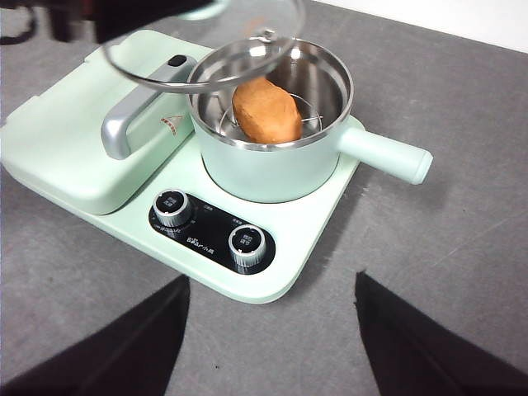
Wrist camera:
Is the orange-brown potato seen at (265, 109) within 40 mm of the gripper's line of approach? yes
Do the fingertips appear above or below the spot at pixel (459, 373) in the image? The fingertips appear above the spot at pixel (459, 373) in the image.
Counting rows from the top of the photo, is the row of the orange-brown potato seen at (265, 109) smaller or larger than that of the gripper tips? The row number is smaller for the orange-brown potato seen at (265, 109).
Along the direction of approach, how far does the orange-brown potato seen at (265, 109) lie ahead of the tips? Something like 243 mm.
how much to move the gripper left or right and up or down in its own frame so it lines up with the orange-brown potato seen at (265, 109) The gripper should go 5 mm to the left and 24 mm up.
